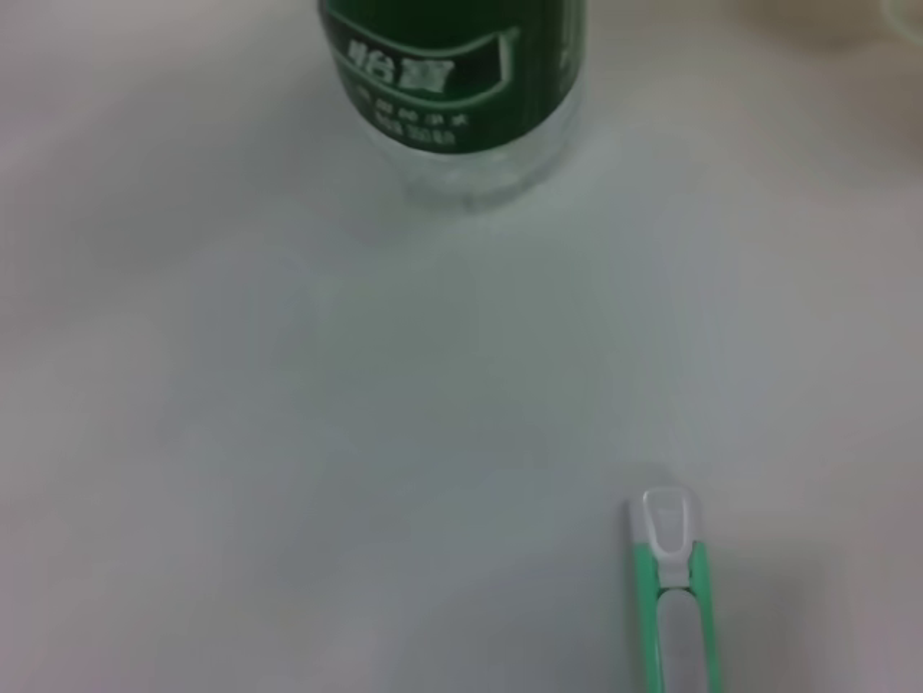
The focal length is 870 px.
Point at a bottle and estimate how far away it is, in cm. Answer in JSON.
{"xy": [456, 87], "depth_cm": 18.0}
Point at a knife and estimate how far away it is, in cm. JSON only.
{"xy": [669, 585], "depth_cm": 18.9}
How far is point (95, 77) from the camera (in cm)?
25.3
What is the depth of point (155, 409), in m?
0.22
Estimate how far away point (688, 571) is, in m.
0.19
